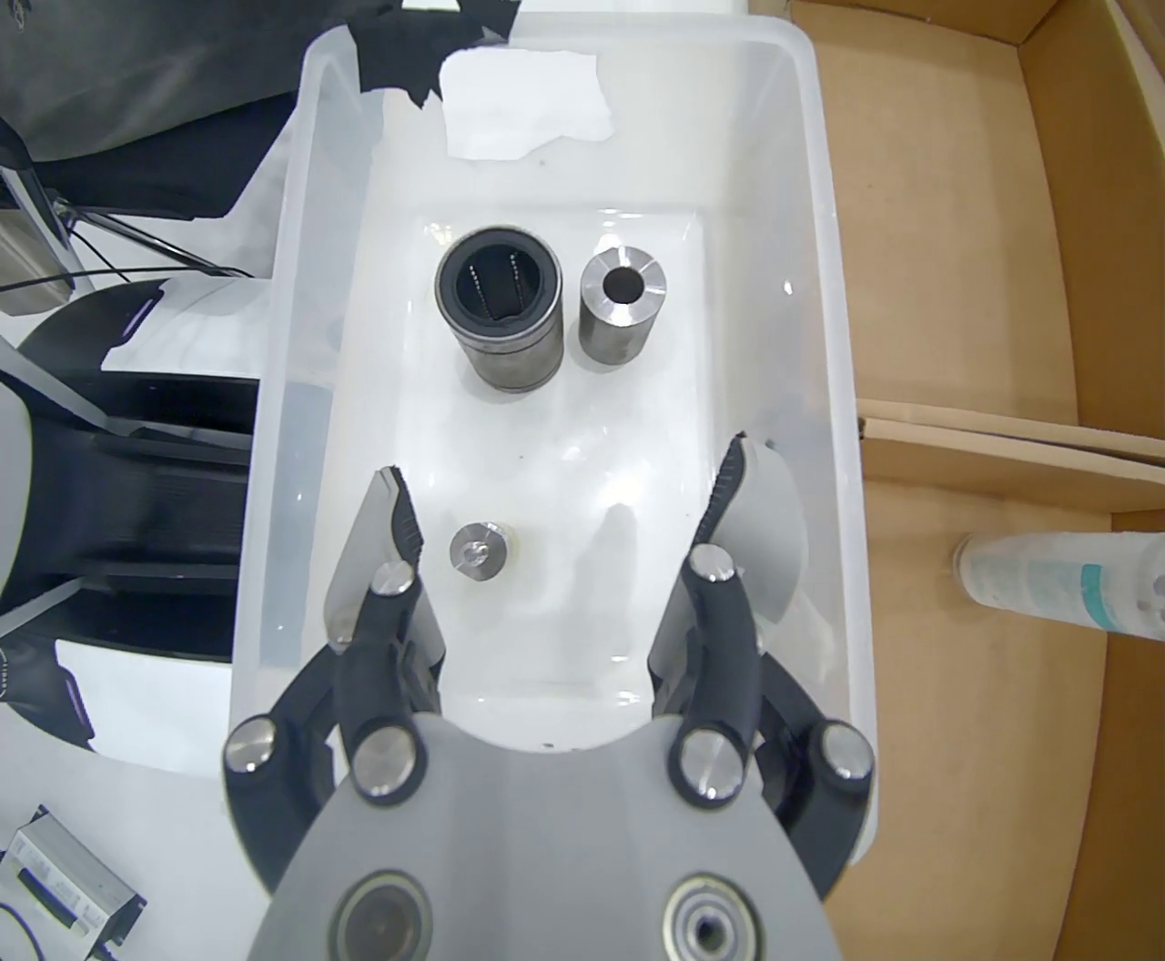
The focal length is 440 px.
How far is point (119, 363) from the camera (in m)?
0.473
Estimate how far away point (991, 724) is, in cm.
21.1
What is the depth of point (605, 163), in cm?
22.1
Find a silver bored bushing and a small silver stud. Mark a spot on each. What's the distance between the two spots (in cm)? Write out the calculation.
Silver bored bushing: pixel (623, 305), depth ~ 19.2 cm
Small silver stud: pixel (479, 550), depth ~ 19.1 cm
Difference in the image plane ~ 12.5 cm
Depth difference = 19.2 - 19.1 = 0.1 cm
Total distance = sqrt(difference in the image plane**2 + depth difference**2) = sqrt(12.5**2 + 0.1**2) = 12.5 cm
